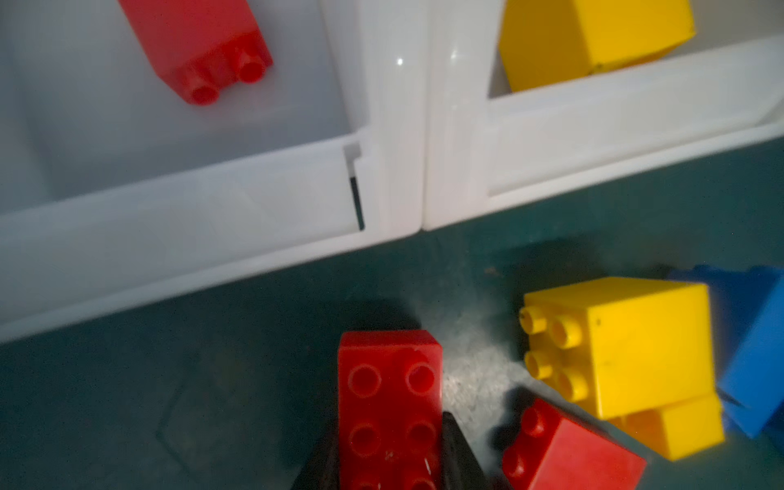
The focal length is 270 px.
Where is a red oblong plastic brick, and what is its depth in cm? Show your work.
Position in the image: (390, 364)
Edge pixels: (338, 410), (441, 410)
Apparent span = 441 − 338 = 103 px
Actual span ≈ 3.0 cm
Distance = focal length × actual span ÷ apparent span = 270 × 3.0 ÷ 103 = 7.9 cm
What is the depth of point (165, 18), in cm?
7.8
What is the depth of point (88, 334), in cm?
9.5
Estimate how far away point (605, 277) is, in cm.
11.3
